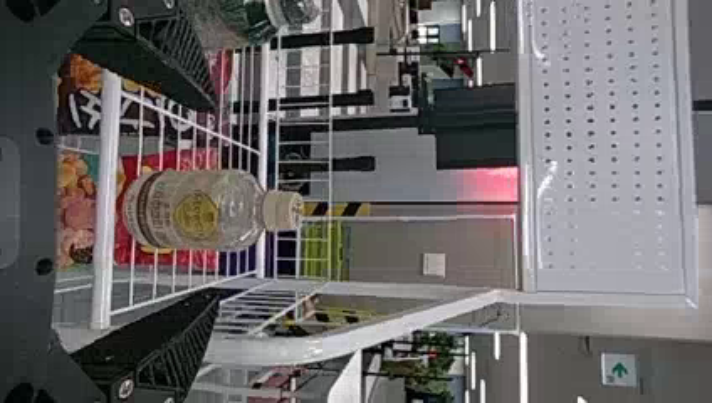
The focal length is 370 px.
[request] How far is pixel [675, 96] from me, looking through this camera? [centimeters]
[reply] About 42.9 cm from the camera.
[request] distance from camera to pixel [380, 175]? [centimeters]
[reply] Around 216.3 cm.
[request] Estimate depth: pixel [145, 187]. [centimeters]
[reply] That's 26.3 cm.
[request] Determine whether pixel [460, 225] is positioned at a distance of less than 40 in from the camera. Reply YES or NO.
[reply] NO
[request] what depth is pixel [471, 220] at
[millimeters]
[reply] Its depth is about 2028 mm.
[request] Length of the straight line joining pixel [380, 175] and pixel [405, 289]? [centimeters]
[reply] I'd say 171.7 cm.
